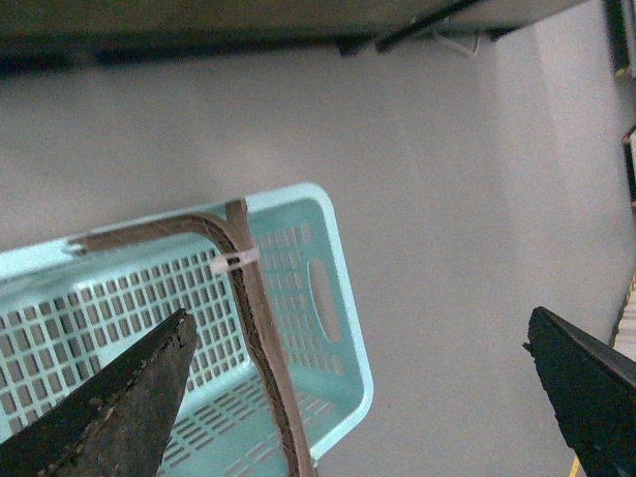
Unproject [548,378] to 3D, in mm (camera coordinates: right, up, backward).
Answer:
(51, -31, -91)

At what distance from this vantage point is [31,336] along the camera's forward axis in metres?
0.468

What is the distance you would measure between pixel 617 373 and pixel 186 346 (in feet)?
0.282

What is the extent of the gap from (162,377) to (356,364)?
0.480m

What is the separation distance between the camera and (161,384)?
82 millimetres

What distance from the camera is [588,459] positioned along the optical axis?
80 mm

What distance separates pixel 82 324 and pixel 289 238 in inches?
10.94

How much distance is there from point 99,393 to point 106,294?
51.3 centimetres

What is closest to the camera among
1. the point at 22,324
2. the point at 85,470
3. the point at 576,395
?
the point at 85,470

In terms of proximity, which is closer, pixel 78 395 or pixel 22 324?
pixel 78 395

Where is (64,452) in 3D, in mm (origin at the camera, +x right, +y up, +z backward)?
(-35, -30, -57)

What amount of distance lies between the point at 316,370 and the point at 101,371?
21.35 inches

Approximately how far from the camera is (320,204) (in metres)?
0.502

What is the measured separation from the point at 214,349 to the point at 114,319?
13.9 centimetres

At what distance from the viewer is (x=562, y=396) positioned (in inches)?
3.40

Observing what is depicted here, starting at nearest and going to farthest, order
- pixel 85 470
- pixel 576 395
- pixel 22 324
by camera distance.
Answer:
1. pixel 85 470
2. pixel 576 395
3. pixel 22 324

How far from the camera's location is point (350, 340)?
1.744 feet

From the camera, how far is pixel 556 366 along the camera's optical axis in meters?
0.088

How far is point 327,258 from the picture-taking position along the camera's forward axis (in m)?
0.517

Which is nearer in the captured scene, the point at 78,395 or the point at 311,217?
the point at 78,395

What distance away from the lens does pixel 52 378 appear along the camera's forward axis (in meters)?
0.475

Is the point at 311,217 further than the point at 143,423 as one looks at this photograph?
Yes

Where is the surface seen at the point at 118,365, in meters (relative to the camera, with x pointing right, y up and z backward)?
(-0.037, -0.024, -0.076)
